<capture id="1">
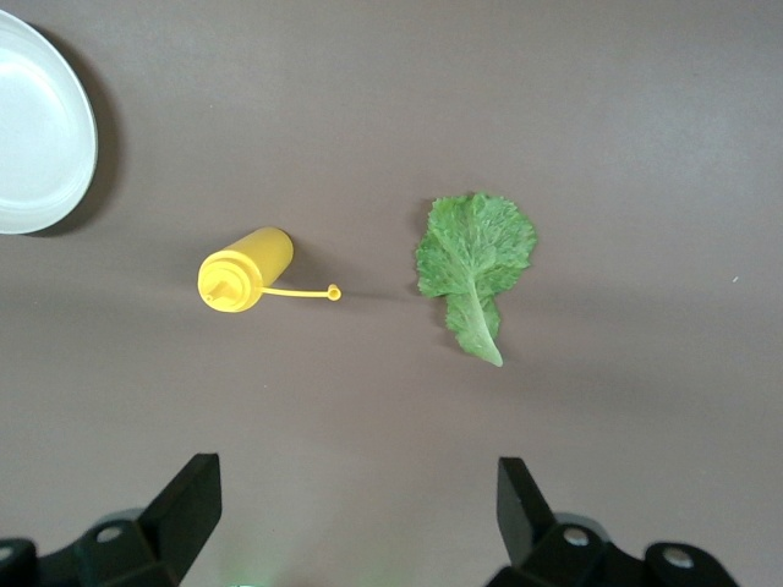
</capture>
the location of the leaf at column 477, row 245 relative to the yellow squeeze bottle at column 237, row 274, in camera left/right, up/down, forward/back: 19.4 cm right, 3.4 cm up and 12.5 cm forward
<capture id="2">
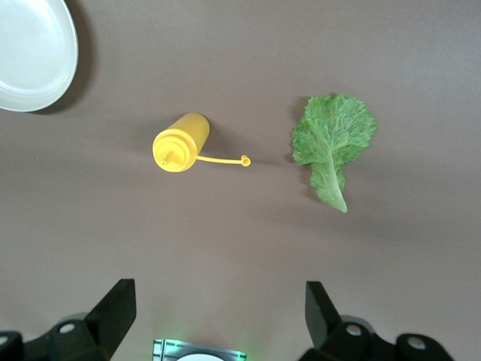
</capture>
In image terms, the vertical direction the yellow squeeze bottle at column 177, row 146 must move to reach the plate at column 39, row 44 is up.
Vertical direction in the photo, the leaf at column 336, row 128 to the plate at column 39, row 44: up.
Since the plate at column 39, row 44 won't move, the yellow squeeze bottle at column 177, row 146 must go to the left in the image to meet it.
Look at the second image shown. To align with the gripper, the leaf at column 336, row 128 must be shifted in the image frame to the left.
